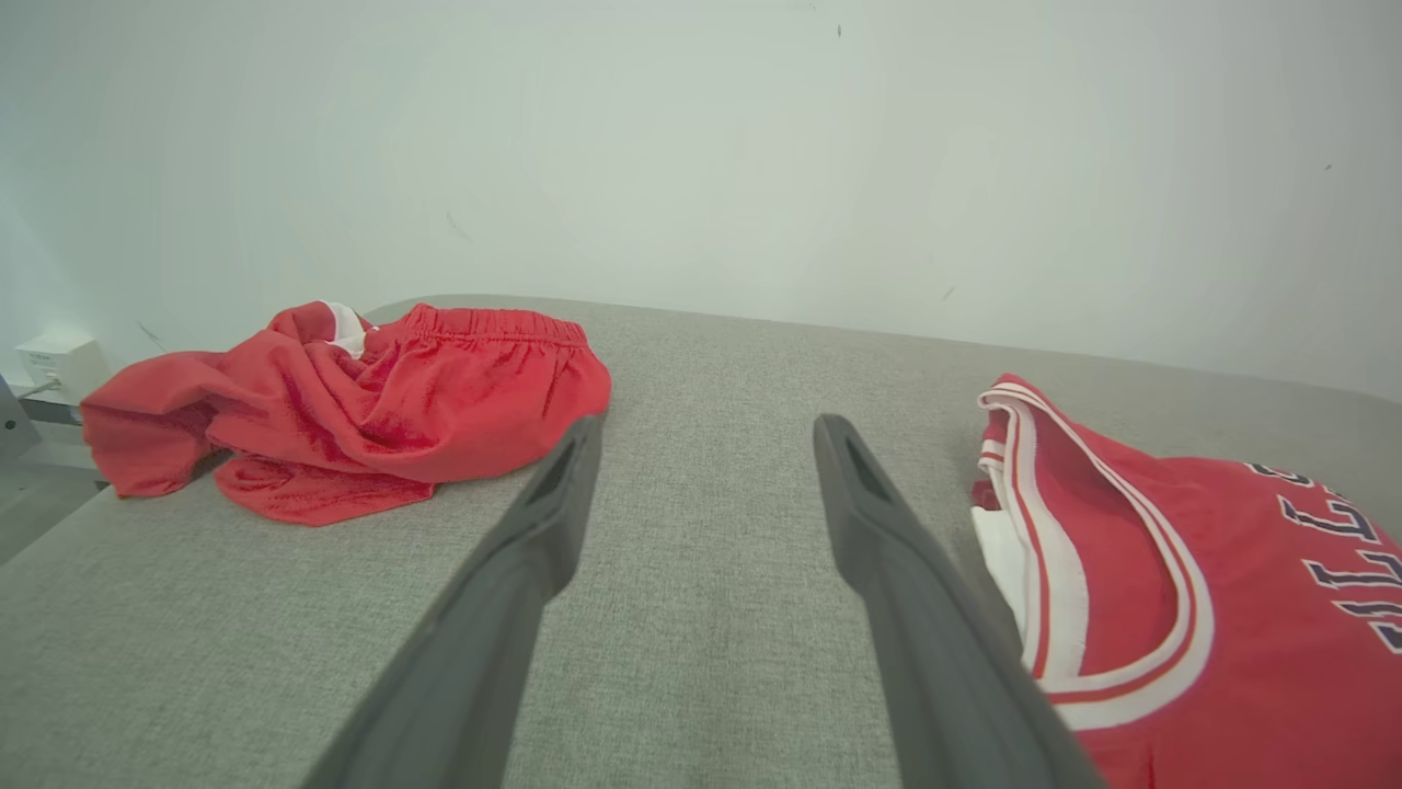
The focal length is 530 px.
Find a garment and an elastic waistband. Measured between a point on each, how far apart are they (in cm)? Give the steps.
Garment: at (363, 412), depth ≈ 23.8 cm
Elastic waistband: at (474, 324), depth ≈ 26.6 cm
Difference across the image ≈ 6.0 cm
Depth difference = 26.6 − 23.8 = 2.8 cm
Straight-line distance = √(difference across the image² + depth difference²) = √(6.0² + 2.8²) = 6.6 cm
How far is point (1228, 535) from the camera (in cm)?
23.1
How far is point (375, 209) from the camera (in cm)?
60.2
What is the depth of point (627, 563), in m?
0.228
